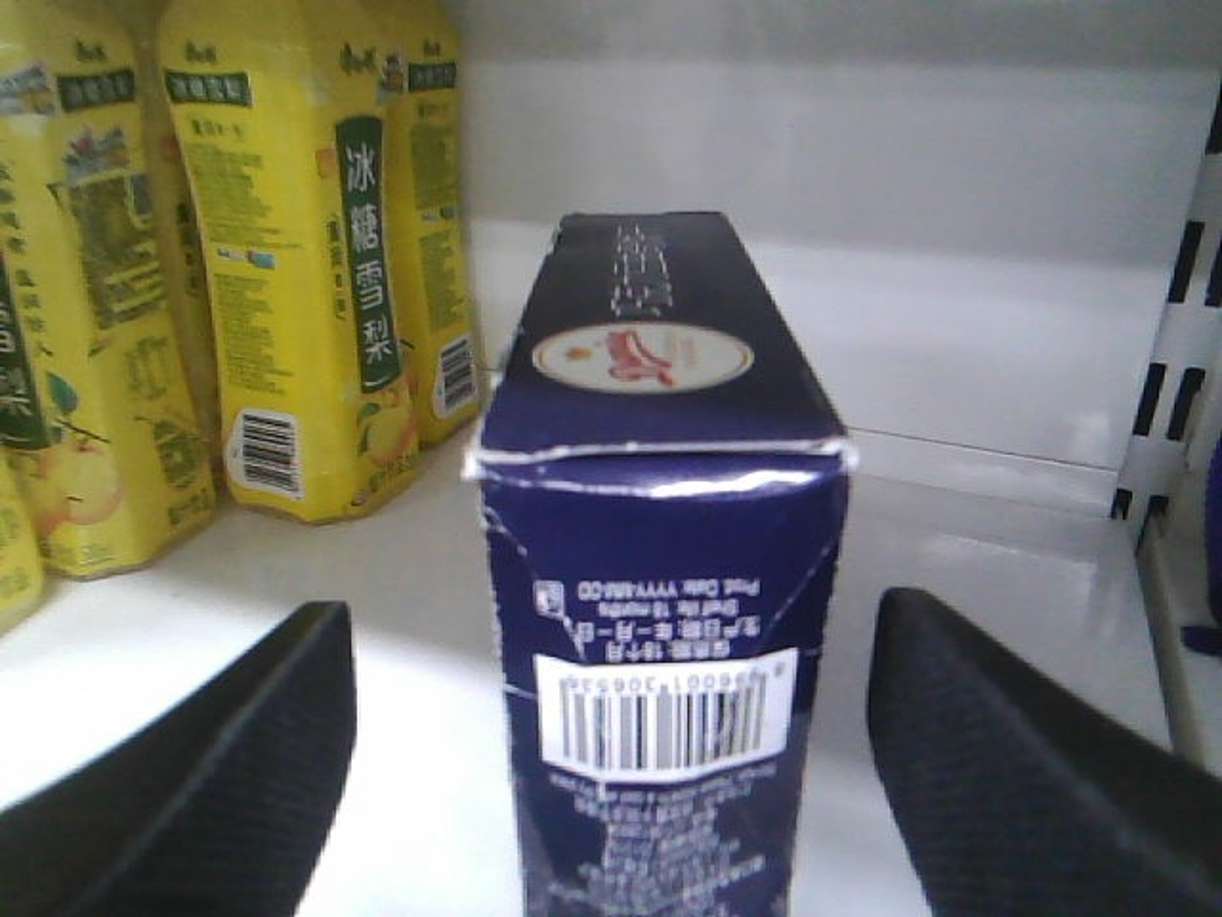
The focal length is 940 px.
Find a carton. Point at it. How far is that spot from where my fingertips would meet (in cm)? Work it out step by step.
Where the fingertips would meet: pixel (615, 665), depth ≈ 12.0 cm
Carton: pixel (657, 631), depth ≈ 10.7 cm
Ahead = object depth - fingertip depth = 10.7 - 12.0 = -1.3 cm
Right of the fingertips ≈ 0.5 cm
Down from the fingertips ≈ -0.7 cm
Straight-line distance = sqrt(ahead^2 + right^2 + down^2) = sqrt((-1.3)^2 + 0.5^2 + (-0.7)^2) = 1.6 cm
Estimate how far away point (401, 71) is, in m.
0.33
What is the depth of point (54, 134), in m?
0.25
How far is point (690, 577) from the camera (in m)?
0.10
